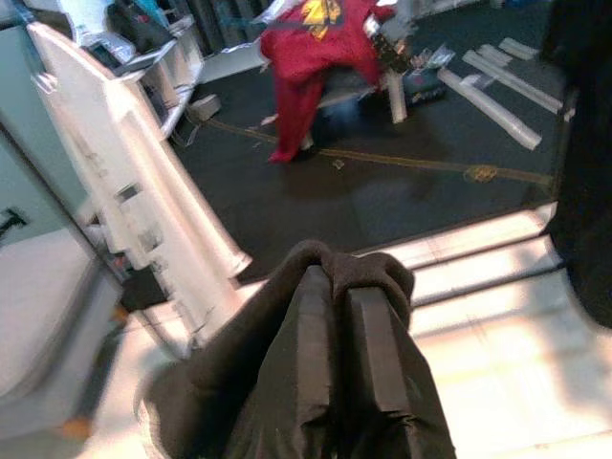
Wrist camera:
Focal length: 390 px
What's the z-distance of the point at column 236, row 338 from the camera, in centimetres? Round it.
11cm
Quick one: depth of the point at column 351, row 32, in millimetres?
1437mm
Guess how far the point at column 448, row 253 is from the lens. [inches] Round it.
43in
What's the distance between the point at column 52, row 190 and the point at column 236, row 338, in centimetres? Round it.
53cm
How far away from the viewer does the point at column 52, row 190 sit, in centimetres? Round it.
52cm
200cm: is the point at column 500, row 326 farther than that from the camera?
no
